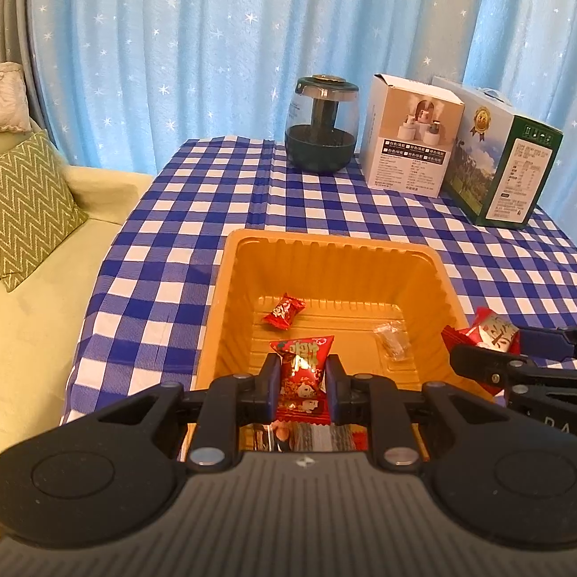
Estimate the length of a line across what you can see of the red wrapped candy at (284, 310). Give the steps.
True size ≈ 3.6 cm
Opposite edges: (273, 327), (295, 297)
Size in pixels = √((295 - 273)² + (327 - 297)²) = 37 px
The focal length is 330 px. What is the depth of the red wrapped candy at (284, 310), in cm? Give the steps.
Depth = focal length × true size / size in pixels = 330 × 3.6 / 37 = 32.1 cm
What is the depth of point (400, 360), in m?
0.300
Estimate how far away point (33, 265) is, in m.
0.734
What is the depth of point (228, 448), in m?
0.063
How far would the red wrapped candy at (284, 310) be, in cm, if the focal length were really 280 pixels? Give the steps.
Depth = focal length × true size / size in pixels = 280 × 3.6 / 37 = 27.2 cm
